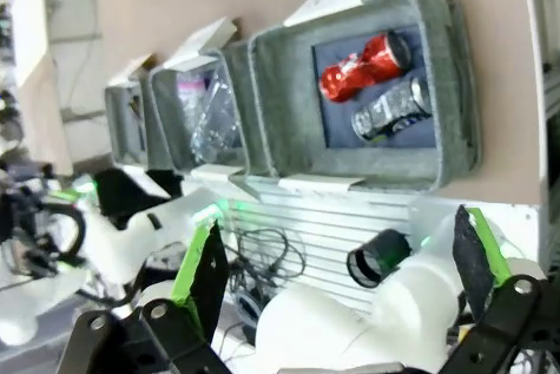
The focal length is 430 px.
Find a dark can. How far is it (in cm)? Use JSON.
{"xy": [404, 106], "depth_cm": 51.9}
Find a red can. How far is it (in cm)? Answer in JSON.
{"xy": [383, 60], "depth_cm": 52.5}
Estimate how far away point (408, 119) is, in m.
0.540
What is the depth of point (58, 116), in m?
1.881
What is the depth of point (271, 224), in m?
1.052
